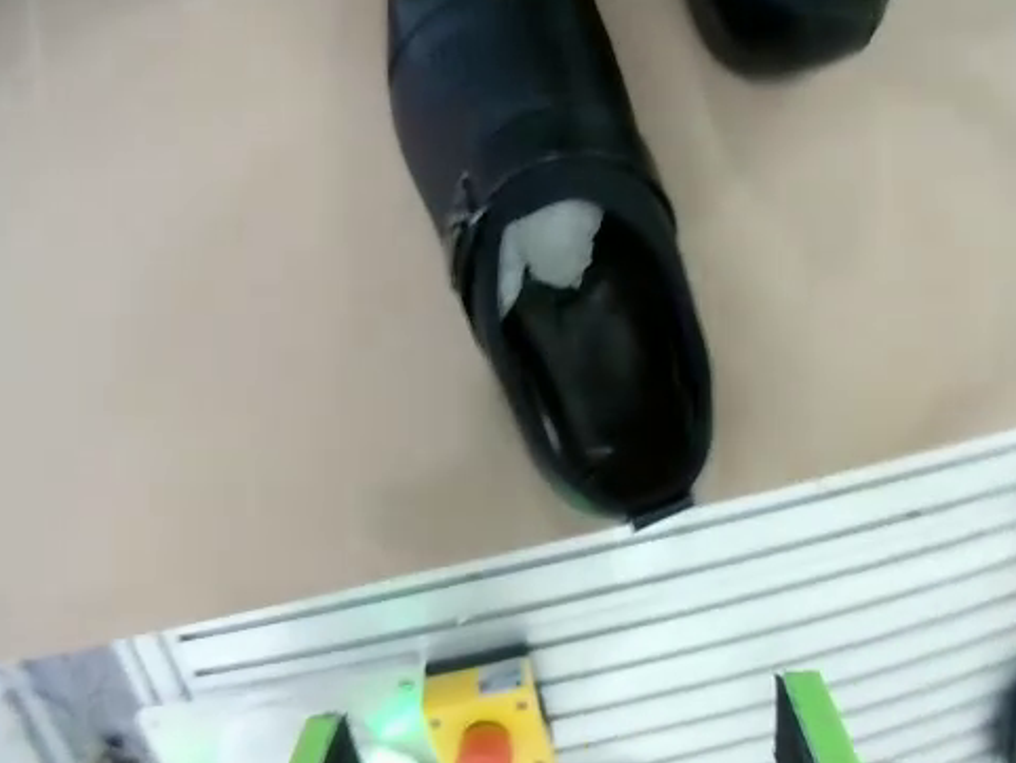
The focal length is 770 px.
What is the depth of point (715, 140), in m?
0.302
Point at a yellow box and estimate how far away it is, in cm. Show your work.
Position in the image: (481, 715)
Endpoints: (431, 740), (543, 713)
Apparent size = sqrt((543 - 431)**2 + (740 - 713)**2) = 115 px
Real size ~ 7.6 cm
Distance = focal length * real size / apparent size = 770 * 7.6 / 115 = 50.9 cm
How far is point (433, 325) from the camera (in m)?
0.322
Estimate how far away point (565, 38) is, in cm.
24.0
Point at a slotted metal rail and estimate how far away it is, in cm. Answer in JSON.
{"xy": [886, 591], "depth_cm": 51.8}
